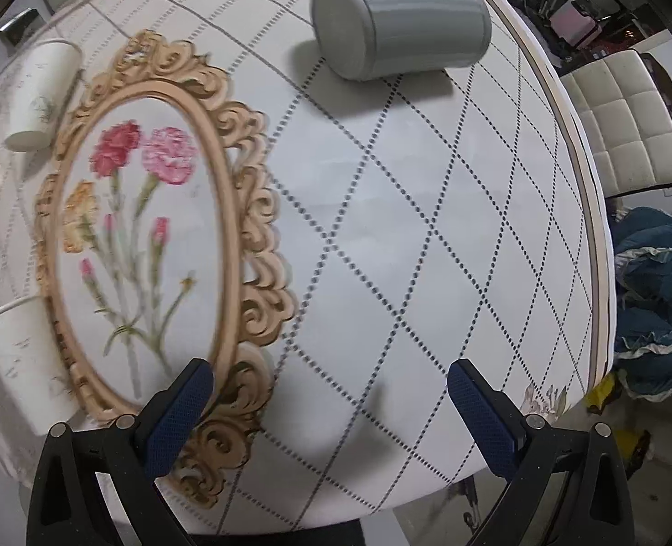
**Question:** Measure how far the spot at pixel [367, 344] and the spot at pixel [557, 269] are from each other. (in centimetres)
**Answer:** 21.0 centimetres.

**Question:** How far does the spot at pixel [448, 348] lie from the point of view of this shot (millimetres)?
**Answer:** 194 millimetres.

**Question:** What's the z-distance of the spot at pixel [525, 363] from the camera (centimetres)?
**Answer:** 20.9 centimetres.

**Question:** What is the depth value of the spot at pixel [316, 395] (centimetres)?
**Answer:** 17.8 centimetres.

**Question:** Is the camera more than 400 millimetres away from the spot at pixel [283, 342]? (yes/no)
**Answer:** No.

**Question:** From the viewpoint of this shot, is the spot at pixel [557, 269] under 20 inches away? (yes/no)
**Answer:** Yes.

